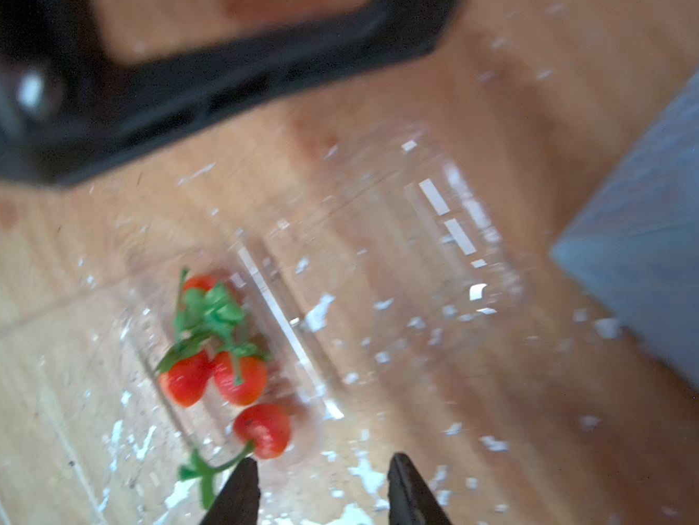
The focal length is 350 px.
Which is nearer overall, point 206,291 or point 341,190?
point 206,291

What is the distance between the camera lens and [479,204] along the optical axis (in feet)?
0.592

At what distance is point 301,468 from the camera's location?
0.542 ft

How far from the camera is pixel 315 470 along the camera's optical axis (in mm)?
165

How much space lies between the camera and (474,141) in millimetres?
184

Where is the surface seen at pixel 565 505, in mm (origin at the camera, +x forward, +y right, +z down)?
(166, 101, 106)

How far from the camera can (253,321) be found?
0.172m

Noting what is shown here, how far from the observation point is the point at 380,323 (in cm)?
17.3

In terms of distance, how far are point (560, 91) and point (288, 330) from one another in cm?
17.7

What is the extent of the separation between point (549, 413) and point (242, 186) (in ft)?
0.599

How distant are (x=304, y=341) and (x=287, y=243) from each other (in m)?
0.046

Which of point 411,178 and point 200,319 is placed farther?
point 411,178

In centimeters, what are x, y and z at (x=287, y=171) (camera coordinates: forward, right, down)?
(18.0, -3.2, -4.3)

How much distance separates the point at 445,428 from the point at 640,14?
21.7 cm

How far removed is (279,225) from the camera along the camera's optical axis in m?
0.177

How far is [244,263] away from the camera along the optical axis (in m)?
0.175
